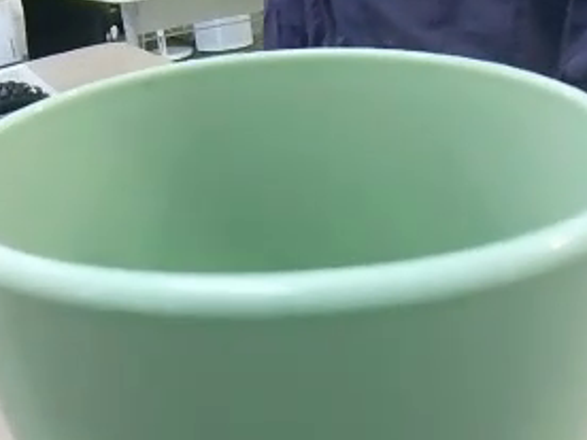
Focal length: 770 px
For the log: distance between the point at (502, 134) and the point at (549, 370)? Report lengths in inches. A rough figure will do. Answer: 2 in.
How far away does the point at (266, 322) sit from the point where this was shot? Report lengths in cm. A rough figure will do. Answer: 6 cm.
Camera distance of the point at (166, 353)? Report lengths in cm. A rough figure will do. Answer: 6 cm.
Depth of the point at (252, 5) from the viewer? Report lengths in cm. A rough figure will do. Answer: 188 cm.
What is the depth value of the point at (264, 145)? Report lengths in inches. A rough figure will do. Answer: 5 in.
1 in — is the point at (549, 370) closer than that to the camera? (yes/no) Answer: No.
